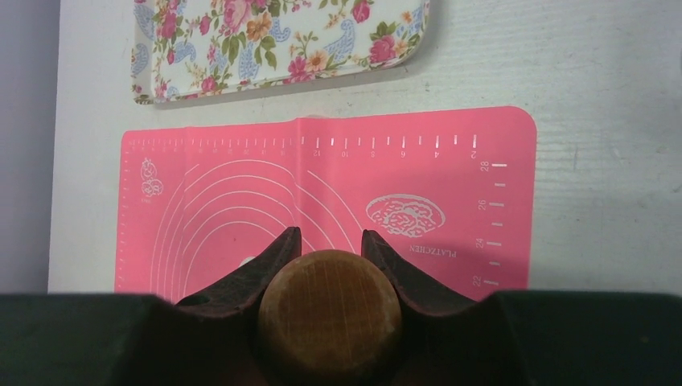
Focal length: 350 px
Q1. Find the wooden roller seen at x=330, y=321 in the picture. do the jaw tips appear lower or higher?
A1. higher

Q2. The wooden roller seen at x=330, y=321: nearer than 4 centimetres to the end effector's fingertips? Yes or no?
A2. no

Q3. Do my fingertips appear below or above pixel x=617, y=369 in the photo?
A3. above

